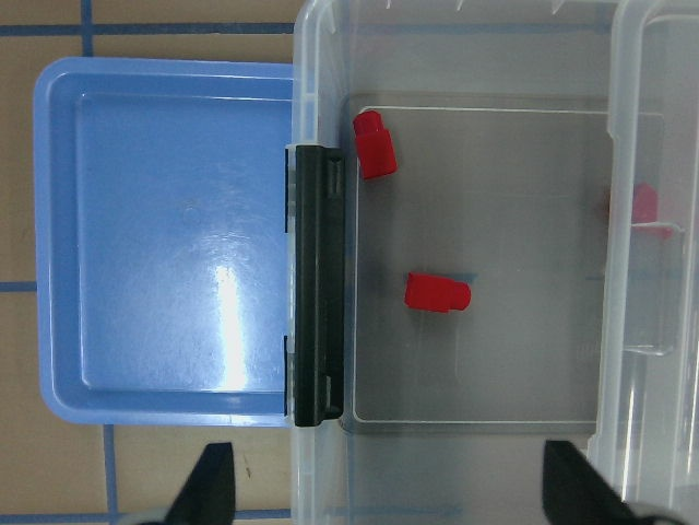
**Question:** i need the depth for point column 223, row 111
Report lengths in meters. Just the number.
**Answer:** 0.477

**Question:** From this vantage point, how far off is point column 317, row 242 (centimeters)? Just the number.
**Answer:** 31.8

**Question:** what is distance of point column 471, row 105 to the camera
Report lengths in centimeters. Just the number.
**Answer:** 48.1

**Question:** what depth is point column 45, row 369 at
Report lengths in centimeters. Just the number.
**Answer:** 46.7

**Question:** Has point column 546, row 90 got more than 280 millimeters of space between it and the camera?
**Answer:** Yes

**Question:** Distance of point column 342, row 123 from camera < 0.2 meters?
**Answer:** No

